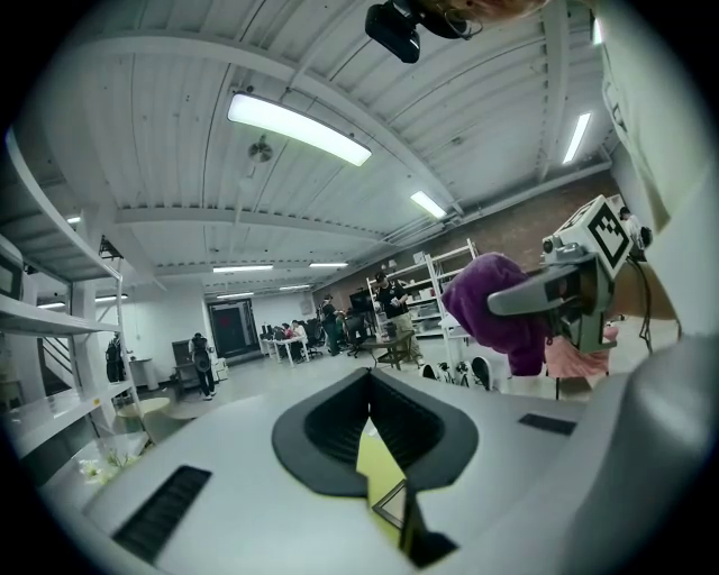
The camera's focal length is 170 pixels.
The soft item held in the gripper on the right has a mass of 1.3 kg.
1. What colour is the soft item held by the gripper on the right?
The soft item is purple.
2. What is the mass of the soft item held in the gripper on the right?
Its mass is 1.3 kg.
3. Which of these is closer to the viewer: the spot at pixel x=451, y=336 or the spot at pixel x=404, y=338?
Looks like the spot at pixel x=451, y=336.
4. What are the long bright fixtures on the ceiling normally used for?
Lighting the room
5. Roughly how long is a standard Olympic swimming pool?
50 metres
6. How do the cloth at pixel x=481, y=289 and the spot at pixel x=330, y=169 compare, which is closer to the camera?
I'd say the cloth at pixel x=481, y=289.
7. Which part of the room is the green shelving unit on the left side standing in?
The shelving unit on the left is white, not green, and it stands at the left edge of the view.
